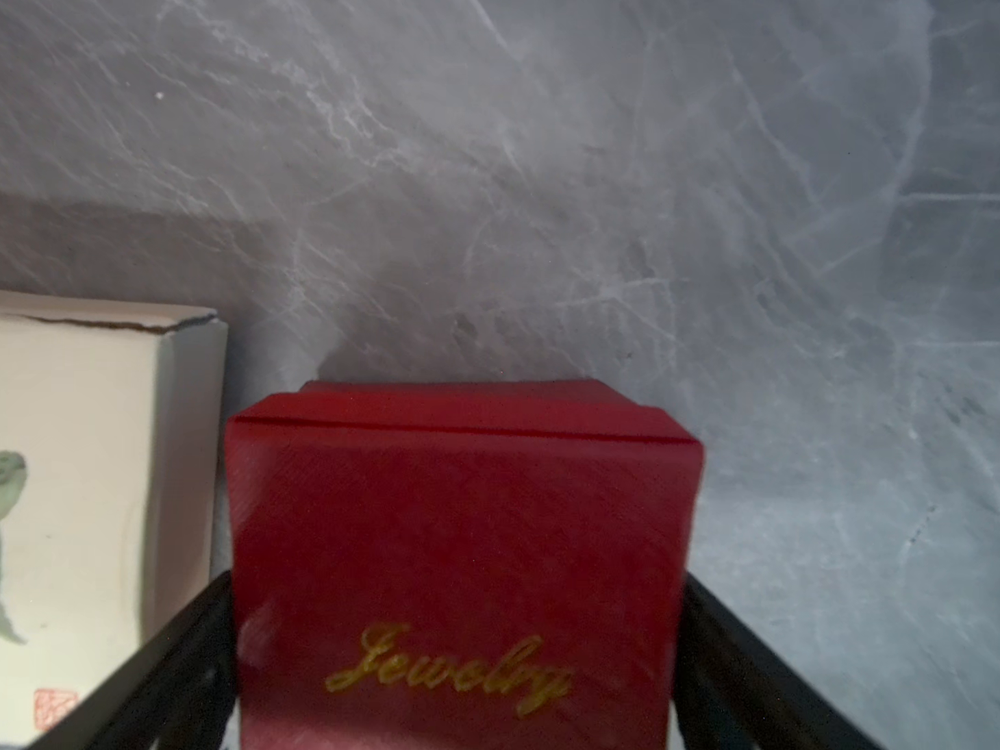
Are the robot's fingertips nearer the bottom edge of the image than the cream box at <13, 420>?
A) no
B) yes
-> B
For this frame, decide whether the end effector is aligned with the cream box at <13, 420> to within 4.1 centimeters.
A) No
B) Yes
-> A
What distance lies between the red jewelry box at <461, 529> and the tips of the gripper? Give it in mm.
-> 21 millimeters
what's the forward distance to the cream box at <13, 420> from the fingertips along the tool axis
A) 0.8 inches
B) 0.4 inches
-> B
